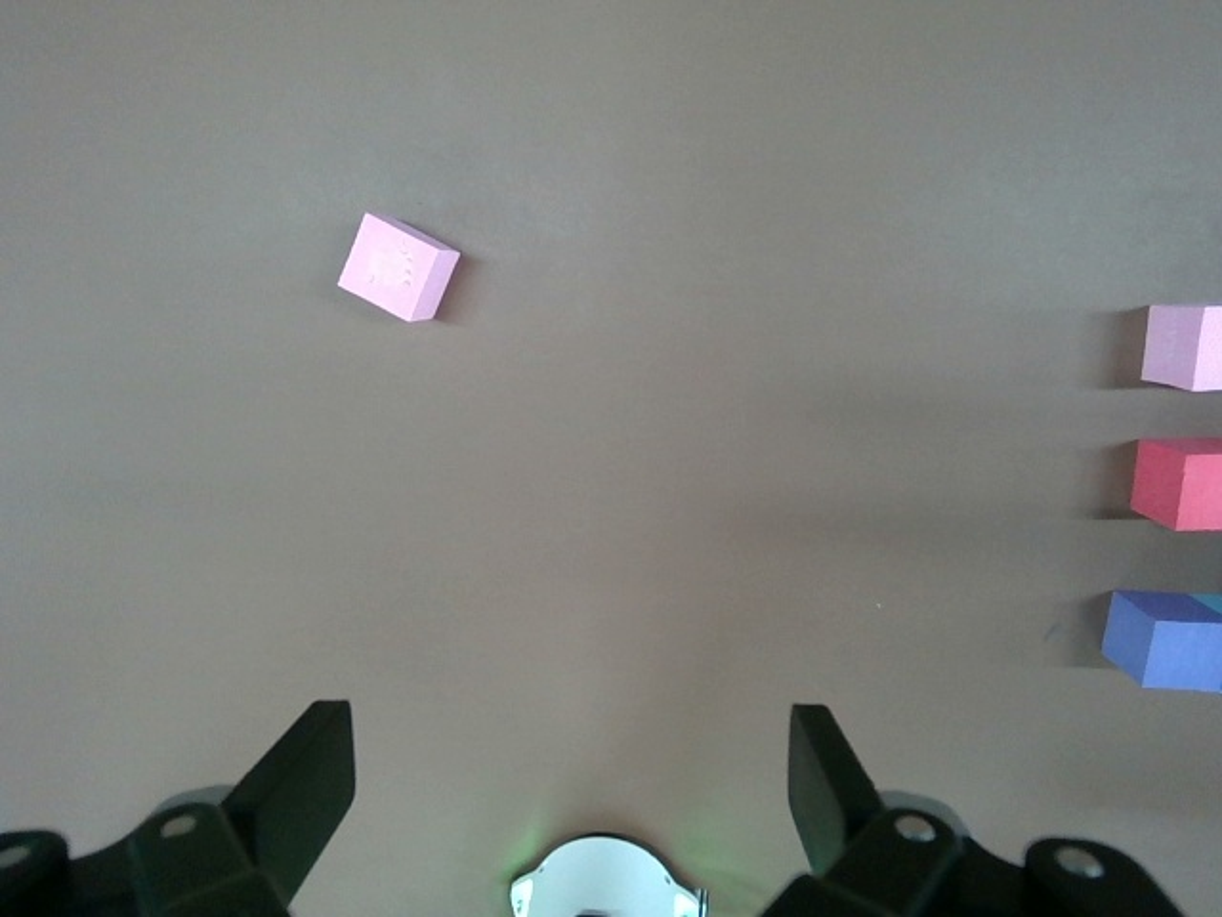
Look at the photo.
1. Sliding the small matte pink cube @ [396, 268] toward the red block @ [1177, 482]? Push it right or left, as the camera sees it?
Right.
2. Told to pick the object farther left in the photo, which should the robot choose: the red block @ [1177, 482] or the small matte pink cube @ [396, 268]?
The small matte pink cube.
